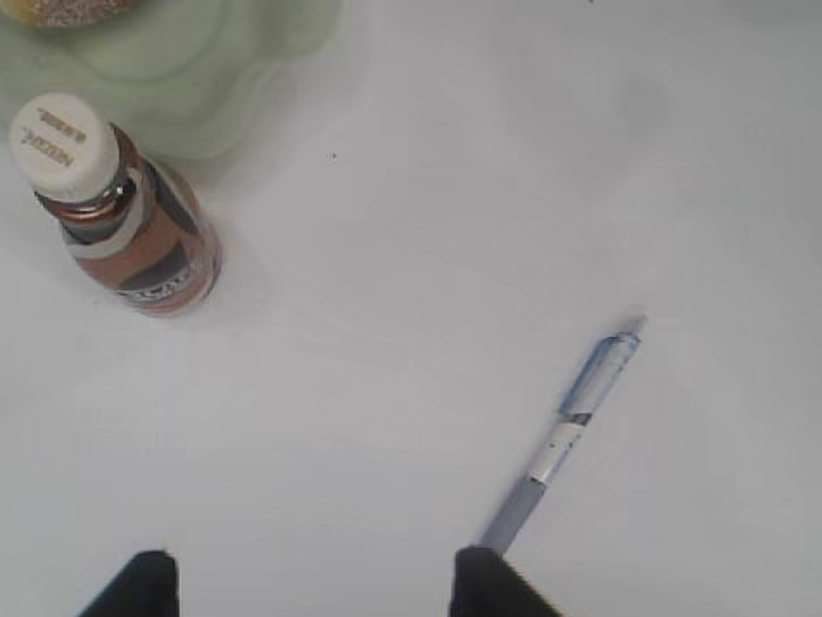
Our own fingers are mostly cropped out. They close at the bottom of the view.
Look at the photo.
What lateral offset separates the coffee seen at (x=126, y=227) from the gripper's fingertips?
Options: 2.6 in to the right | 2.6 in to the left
2.6 in to the left
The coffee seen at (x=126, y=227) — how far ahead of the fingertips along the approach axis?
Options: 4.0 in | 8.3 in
8.3 in
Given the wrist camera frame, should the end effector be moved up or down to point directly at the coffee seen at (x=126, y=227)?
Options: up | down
up
